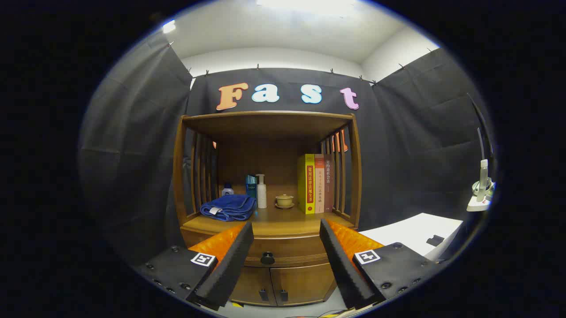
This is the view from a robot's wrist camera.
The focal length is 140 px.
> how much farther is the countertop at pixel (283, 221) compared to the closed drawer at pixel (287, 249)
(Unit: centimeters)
13.9 centimetres.
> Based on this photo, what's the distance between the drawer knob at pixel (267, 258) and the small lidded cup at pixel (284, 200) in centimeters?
38.4 centimetres.
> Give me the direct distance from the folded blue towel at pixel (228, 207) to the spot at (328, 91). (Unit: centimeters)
130.6 centimetres.
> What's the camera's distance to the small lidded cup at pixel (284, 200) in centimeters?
73.1 centimetres.
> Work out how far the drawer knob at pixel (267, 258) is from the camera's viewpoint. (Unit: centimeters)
37.4 centimetres.
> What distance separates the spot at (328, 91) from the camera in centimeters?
113.9 centimetres.
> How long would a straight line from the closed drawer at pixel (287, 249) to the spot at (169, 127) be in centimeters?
129.7 centimetres.
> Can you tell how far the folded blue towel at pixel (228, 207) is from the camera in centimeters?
51.2 centimetres.
